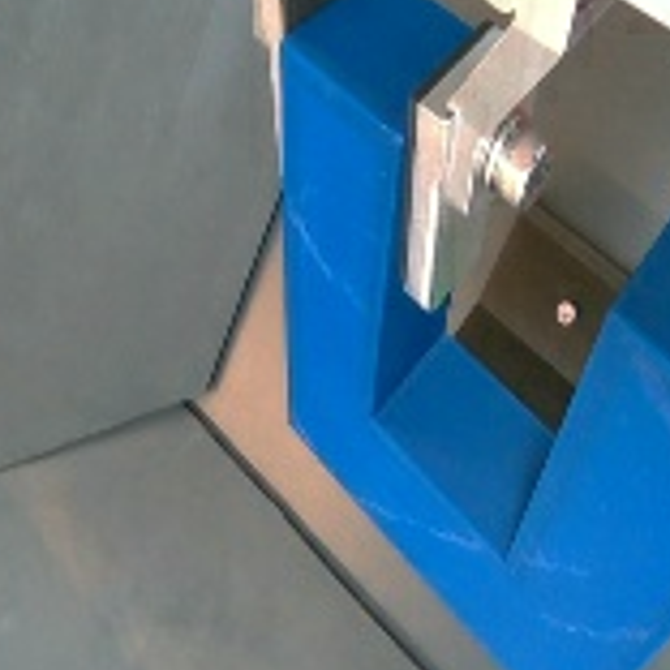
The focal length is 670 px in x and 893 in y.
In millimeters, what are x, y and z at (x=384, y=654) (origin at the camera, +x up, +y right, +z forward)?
(-160, 33, 445)

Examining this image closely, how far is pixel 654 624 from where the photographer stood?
12.1 centimetres

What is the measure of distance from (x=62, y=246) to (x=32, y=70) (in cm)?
8.7

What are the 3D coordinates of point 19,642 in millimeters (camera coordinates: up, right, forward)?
(-154, -210, 444)

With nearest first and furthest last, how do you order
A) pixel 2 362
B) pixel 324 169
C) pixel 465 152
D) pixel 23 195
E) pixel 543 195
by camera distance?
pixel 465 152, pixel 324 169, pixel 543 195, pixel 23 195, pixel 2 362

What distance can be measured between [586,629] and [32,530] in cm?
43.5

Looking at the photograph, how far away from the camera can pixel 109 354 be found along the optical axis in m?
0.482

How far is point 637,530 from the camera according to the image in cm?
11.3

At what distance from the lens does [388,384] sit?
6.31 inches

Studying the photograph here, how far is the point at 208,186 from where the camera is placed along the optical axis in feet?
1.495

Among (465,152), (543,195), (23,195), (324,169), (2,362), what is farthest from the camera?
(2,362)

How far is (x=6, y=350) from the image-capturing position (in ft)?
1.524

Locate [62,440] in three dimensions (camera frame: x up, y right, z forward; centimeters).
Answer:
(-5.8, -20.1, 49.5)

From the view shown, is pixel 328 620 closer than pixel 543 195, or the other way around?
pixel 543 195

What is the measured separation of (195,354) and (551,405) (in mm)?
254

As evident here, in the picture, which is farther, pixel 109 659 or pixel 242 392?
pixel 242 392

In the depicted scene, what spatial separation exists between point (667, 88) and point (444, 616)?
27.6cm

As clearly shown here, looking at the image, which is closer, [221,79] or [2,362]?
[221,79]

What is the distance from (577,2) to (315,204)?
6.1 cm

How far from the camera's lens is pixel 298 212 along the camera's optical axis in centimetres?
14.5

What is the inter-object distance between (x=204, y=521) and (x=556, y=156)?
0.984 feet

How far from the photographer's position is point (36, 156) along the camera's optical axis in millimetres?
426

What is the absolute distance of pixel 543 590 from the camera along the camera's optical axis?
5.56 inches
